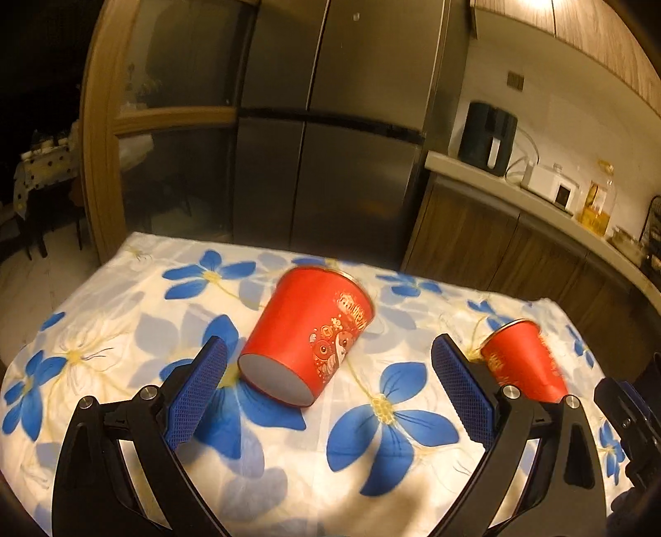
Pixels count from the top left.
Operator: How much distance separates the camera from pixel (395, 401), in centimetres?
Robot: 16.3 cm.
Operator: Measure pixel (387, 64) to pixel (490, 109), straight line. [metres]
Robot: 0.545 m.
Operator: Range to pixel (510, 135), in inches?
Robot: 29.6 in.
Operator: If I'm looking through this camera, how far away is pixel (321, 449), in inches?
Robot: 4.9 in.
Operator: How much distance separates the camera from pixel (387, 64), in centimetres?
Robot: 50.3 cm.
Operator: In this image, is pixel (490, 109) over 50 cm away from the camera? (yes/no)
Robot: Yes.
